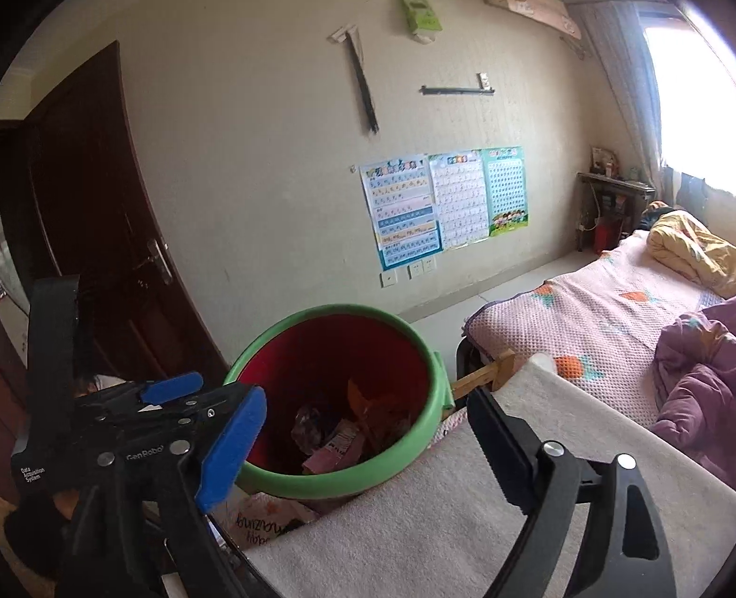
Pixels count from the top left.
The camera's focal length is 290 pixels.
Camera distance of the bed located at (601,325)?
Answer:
71.8 centimeters.
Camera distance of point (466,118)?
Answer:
136.2 centimeters.
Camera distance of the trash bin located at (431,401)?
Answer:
23.8 centimeters.
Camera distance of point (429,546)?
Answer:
15.7 centimeters.
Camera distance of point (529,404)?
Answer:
24.9 centimeters.
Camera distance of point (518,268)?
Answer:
193.8 centimeters.
